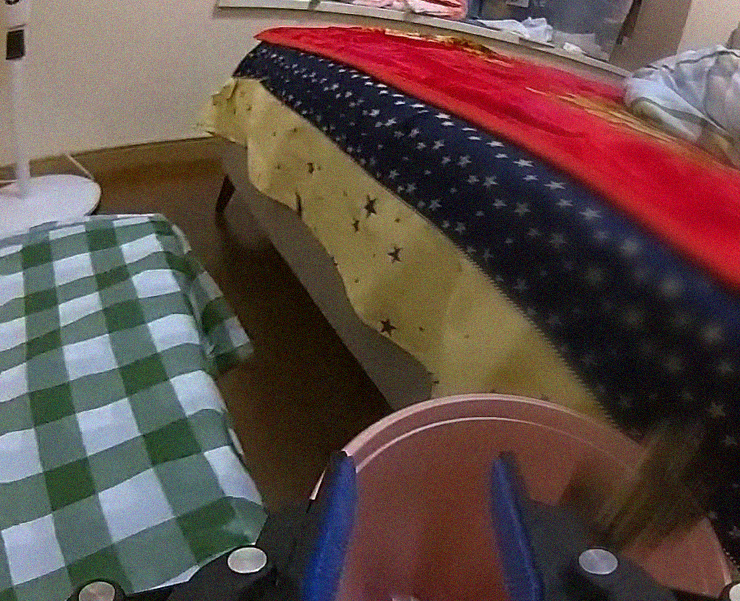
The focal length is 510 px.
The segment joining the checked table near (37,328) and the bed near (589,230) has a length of 38.1 cm.
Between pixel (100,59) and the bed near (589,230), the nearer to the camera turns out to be the bed near (589,230).
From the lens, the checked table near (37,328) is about 29.5 cm away.
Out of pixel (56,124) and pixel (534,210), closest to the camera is pixel (534,210).
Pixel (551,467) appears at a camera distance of 32.2 cm.
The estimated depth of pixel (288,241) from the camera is 77.4 cm.
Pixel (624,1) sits 182.4 cm from the camera.
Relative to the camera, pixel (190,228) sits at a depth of 113.7 cm.
